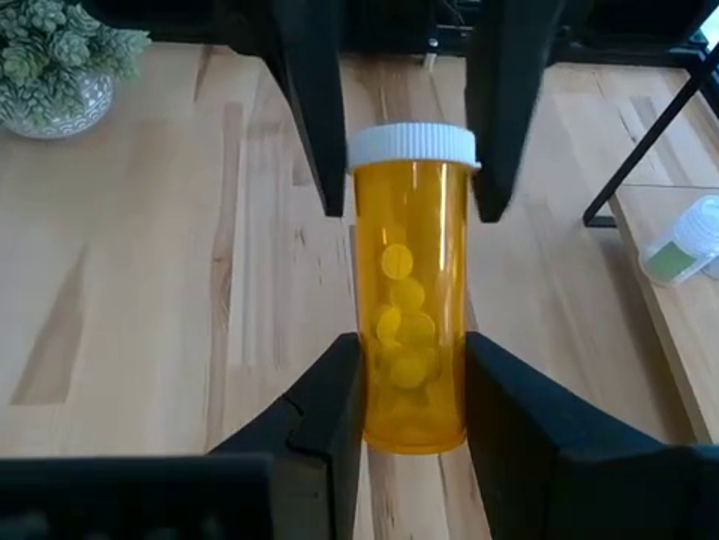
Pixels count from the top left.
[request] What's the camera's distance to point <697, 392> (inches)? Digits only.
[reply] 11.6
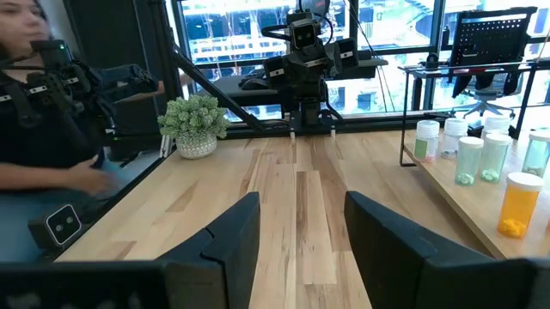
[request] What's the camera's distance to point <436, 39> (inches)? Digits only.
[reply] 99.6
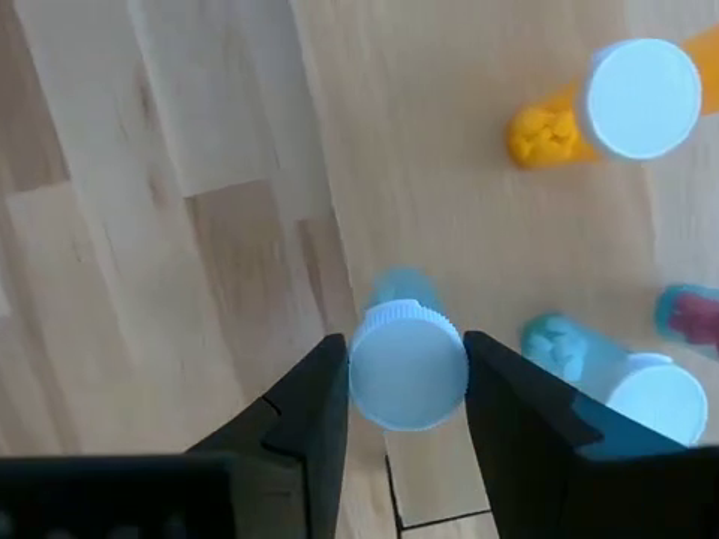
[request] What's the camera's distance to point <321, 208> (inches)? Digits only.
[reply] 8.5
